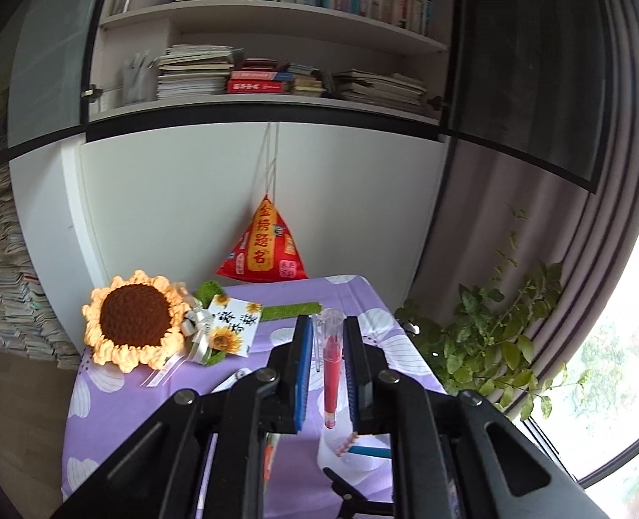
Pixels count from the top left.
Tell me the distance from the viewpoint to the red triangular pouch. Answer in mm. Roughly is fine. Just the number. If it isn't there, say "n/a".
Answer:
579
Is pixel (482, 99) farther from the camera than the crocheted sunflower, or is it the other way around? If it isn't there, say "n/a".
Answer:
pixel (482, 99)
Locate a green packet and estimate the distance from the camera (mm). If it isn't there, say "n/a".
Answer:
n/a
